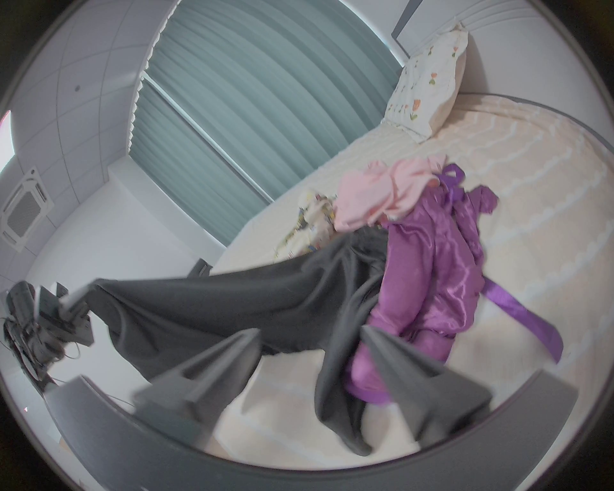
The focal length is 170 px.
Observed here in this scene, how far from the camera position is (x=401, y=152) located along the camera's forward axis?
1.436ft

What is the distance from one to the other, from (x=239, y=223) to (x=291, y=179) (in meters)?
1.164

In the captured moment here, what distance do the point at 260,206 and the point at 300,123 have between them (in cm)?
112.0

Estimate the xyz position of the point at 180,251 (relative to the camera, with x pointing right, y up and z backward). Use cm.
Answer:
(-209.9, -8.5, -236.8)

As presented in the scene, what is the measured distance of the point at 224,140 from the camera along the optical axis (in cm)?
148.3

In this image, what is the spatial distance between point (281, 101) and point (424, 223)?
5.190 ft

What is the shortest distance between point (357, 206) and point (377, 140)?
68.2 centimetres

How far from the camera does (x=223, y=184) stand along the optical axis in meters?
1.914

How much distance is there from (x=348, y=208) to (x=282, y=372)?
0.969 ft

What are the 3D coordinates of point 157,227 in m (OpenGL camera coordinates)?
(-2.446, 0.306, -2.145)

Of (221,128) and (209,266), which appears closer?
(221,128)

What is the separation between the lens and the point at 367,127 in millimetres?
1147

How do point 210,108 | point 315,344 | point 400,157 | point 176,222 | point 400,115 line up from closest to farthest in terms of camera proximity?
point 315,344 < point 400,157 < point 400,115 < point 210,108 < point 176,222

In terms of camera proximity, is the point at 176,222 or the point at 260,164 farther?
the point at 176,222

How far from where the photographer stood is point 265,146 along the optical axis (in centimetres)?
147.0

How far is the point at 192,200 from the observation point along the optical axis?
224.7 centimetres

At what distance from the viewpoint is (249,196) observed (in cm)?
197.0

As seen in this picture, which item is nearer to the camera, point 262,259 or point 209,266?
point 262,259

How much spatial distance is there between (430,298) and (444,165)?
0.272 m

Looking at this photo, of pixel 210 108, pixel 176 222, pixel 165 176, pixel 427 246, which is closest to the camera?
pixel 427 246

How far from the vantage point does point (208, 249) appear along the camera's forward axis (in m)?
2.676

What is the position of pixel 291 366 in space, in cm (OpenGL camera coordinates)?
(-2.2, -18.7, -22.2)

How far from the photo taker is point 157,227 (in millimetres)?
2141
